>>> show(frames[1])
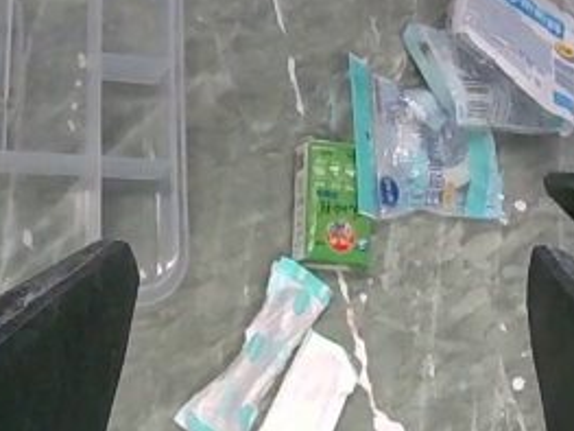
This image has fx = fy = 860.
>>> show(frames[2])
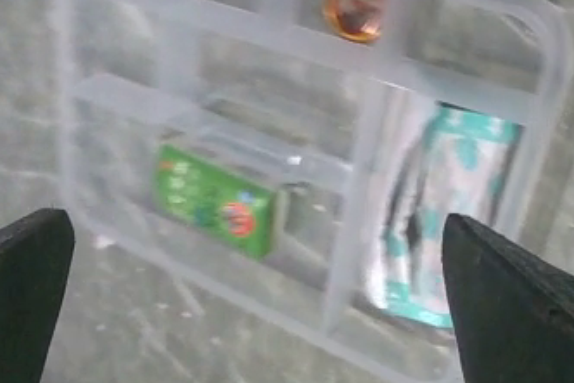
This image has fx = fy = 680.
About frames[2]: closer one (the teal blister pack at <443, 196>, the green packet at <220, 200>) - The teal blister pack
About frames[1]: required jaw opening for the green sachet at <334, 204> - 3 cm
